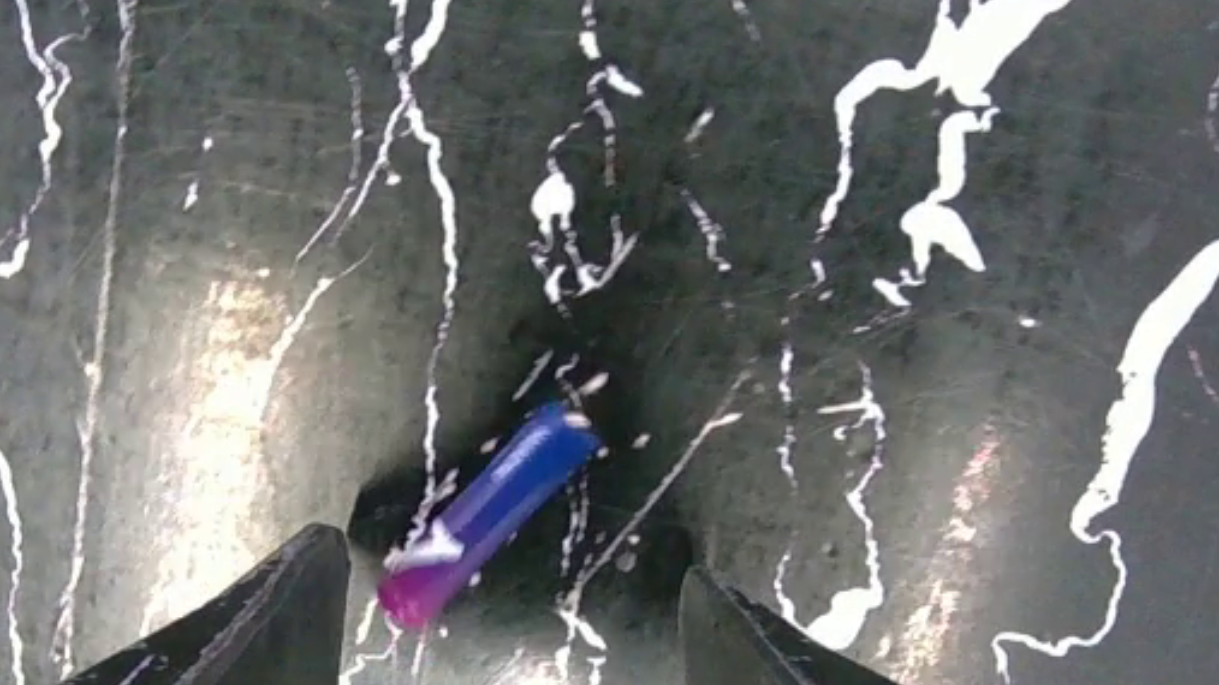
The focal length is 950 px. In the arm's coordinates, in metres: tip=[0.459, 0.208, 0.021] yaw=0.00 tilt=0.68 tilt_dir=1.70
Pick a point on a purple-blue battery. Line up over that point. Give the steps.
Purple-blue battery: at (489, 520)
Going straight down, the gripper lands at: (514, 579)
Error right in the image: about -0.003 m
Error up in the image: about 0.013 m
Image right, in the arm's axes = (cos(yaw), sin(yaw)) = (cos(0.00), sin(0.00)) = (1.000, 0.000)
Image up, in the arm's axes = (-sin(yaw), cos(yaw)) = (0.000, 1.000)
Move = error right * image right + error up * image up = -0.003 * (1.000, 0.000) + 0.013 * (0.000, 1.000) = (-0.003, 0.013) m
Target = tip + move = (0.459, 0.208) + (-0.003, 0.013) = (0.456, 0.221) m
Distance to move = sqrt((-0.003)^2 + 0.013^2) = 0.013 m
Lined up to begin with (within 0.02 m)? 0.013 < 0.02, so yes
